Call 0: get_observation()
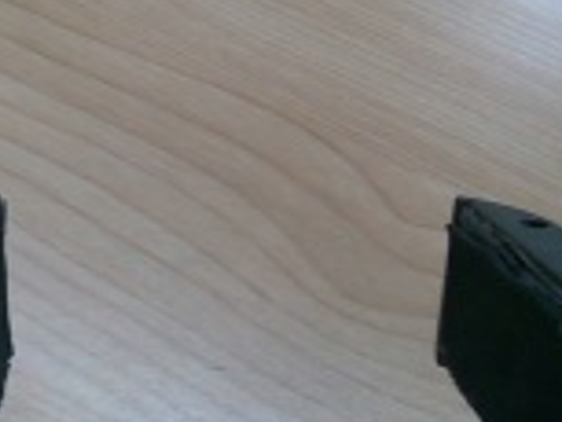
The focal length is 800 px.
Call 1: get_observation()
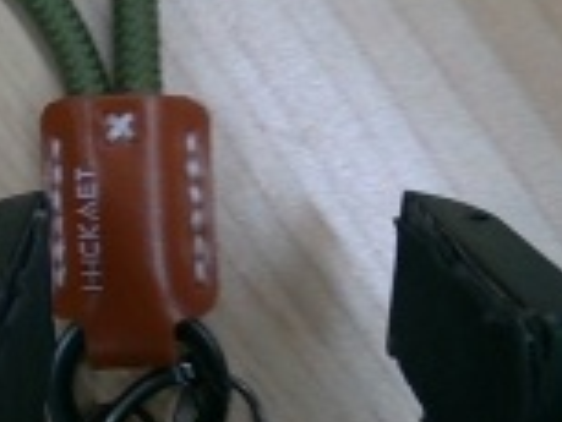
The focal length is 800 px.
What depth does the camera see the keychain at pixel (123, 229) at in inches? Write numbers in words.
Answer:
Four inches.
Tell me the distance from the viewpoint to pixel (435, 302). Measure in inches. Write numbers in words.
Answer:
Four inches.
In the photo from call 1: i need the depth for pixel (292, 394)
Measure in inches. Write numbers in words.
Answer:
Five inches.
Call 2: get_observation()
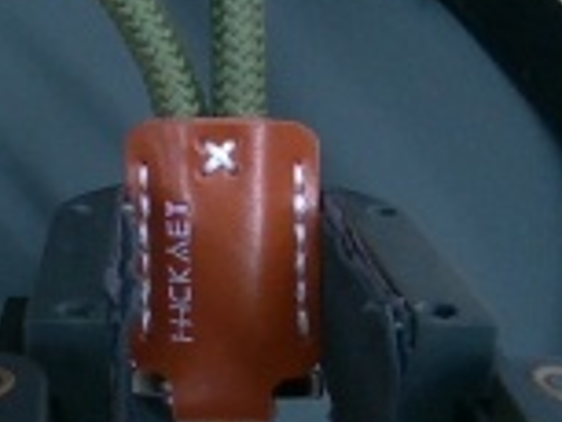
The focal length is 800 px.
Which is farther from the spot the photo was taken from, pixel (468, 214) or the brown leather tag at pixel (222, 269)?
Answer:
Pixel (468, 214).
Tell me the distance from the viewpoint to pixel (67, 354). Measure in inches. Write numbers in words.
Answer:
Three inches.
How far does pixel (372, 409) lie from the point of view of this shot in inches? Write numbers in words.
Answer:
Three inches.
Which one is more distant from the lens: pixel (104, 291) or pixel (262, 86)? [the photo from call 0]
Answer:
Pixel (262, 86).
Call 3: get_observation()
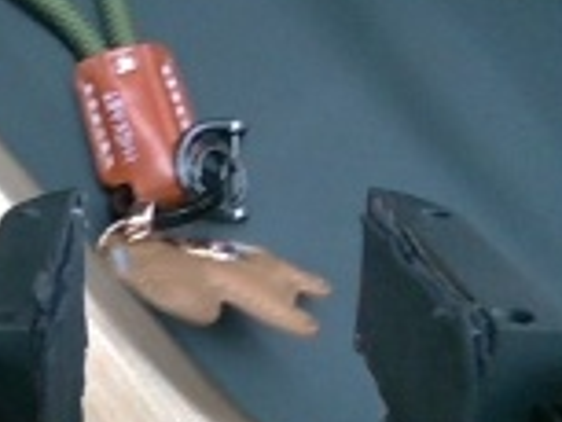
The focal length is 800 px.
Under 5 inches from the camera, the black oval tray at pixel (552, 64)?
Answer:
No.
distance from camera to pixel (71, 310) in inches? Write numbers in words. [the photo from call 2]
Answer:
Three inches.
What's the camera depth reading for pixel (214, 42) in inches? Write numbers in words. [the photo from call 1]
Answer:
Five inches.
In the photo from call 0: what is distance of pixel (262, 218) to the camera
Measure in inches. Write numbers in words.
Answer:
Seven inches.
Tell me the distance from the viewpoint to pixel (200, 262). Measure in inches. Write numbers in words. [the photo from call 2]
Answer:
Four inches.
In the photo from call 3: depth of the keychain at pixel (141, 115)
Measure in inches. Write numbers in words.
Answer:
Eight inches.
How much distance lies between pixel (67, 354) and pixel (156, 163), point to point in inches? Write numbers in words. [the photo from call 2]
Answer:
One inch.
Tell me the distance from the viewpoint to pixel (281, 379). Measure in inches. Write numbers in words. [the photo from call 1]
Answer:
Five inches.
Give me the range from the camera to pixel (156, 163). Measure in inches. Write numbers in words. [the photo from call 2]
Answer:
Four inches.
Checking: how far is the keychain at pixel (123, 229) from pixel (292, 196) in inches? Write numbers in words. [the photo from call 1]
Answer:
One inch.
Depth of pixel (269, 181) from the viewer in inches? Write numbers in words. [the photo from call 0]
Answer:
Seven inches.
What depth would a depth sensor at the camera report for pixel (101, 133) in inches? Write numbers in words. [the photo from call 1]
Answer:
Four inches.
